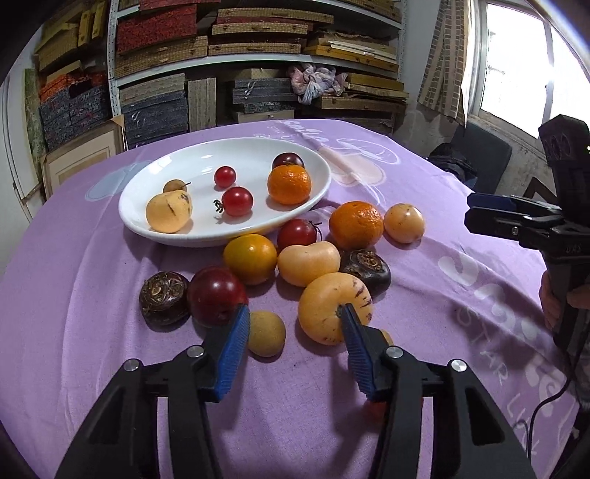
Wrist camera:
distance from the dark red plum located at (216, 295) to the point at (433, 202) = 12.8 in
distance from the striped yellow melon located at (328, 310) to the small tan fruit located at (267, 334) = 1.5 in
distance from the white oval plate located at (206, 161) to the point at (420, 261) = 12.8 in
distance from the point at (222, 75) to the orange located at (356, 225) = 55.0 in
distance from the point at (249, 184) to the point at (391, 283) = 8.0 in
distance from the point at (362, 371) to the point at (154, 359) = 5.1 in
